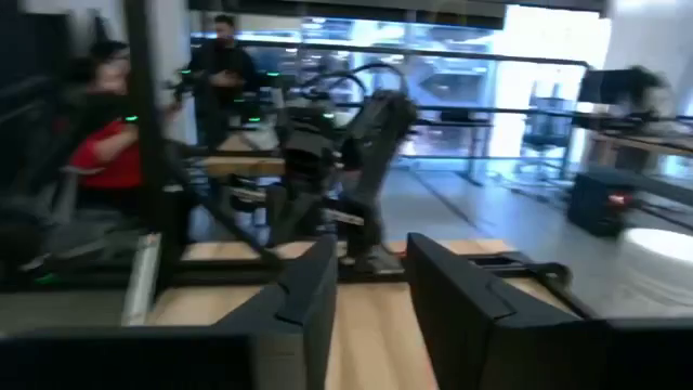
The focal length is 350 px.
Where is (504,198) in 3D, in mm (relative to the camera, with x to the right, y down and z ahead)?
(1724, 75, 3798)

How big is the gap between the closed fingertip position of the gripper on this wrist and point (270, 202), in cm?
33.4

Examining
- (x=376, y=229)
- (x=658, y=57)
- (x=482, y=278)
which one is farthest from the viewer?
(x=658, y=57)

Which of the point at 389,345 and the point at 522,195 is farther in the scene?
the point at 522,195

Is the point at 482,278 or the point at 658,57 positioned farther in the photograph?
the point at 658,57

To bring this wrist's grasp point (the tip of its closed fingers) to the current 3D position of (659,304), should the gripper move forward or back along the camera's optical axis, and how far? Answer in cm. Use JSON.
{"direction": "forward", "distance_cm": 26.3}

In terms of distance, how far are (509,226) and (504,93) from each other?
237.2 cm

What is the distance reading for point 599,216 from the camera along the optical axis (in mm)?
2910

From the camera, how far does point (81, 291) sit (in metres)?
0.62

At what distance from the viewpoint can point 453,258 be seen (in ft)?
0.28

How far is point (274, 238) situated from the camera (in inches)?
16.09

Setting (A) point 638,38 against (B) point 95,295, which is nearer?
(B) point 95,295

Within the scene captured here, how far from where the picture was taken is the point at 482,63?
14.850 feet

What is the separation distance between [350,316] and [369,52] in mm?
4277

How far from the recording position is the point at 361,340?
529 millimetres

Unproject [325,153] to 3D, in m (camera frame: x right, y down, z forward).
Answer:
(-0.023, -0.047, 0.433)

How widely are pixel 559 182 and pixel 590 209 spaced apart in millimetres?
1164

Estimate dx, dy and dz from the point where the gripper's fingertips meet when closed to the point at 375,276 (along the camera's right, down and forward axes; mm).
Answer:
(49, 145, 572)

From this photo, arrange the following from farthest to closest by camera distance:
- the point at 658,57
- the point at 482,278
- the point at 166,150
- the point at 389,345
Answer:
the point at 658,57 → the point at 166,150 → the point at 389,345 → the point at 482,278

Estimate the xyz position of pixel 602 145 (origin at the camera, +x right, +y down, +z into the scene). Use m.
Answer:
(2.580, -0.460, 3.487)

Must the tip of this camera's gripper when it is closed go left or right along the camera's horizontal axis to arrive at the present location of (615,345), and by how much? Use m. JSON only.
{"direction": "right", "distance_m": 0.018}

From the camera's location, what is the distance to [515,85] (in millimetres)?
4636

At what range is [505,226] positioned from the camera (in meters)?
3.05

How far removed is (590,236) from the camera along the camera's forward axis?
9.591 feet

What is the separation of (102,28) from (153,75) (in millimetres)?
3541

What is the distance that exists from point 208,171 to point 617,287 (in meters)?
1.50

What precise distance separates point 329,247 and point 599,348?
63 millimetres
